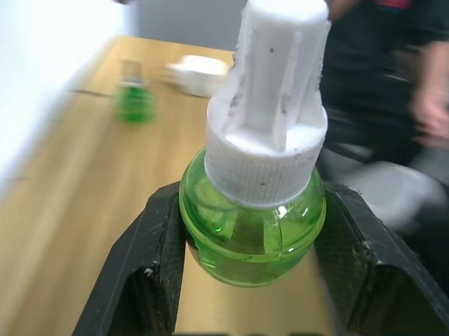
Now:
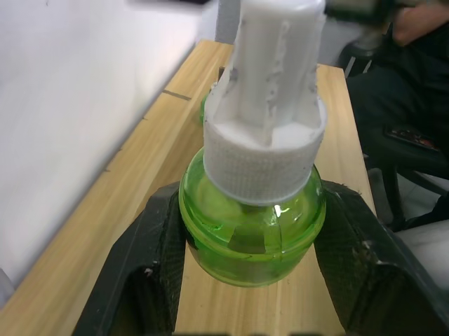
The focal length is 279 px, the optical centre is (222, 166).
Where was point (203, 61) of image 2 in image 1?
[123, 57]
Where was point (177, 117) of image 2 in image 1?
[99, 116]
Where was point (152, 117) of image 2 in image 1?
[71, 118]
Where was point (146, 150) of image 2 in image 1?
[68, 153]
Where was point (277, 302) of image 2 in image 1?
hidden
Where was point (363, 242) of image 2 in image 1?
on the gripper
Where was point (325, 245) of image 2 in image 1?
on the gripper
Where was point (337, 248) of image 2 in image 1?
on the gripper
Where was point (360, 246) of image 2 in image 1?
on the gripper
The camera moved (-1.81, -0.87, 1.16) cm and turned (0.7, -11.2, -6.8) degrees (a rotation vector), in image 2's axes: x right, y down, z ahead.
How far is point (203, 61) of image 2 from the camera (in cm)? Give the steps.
Same point in image 1: (123, 57)
Lens distortion: small
Without the rotation = (123, 57) rotated by (-0.7, 11.2, 6.8) degrees = (194, 58)
Disparity in x = 194 − 203 = -9 px, too small to triangulate
Depth ≈ 50.0 cm
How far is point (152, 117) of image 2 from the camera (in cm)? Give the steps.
Same point in image 1: (71, 118)
Lens distortion: small
Without the rotation = (71, 118) rotated by (-0.7, 11.2, 6.8) degrees = (141, 112)
Disparity in x = 141 − 152 = -11 px
Pixels from centre = 141 − 222 = -81 px
Depth = (focal length × move right − pixels from centre × move ahead) / disparity = (279 × (-1.81) − (-81) × 1.16) / (-11) = (-504.99 − (-93.96)) / (-11) = -411.03 / (-11) = 37.4 cm
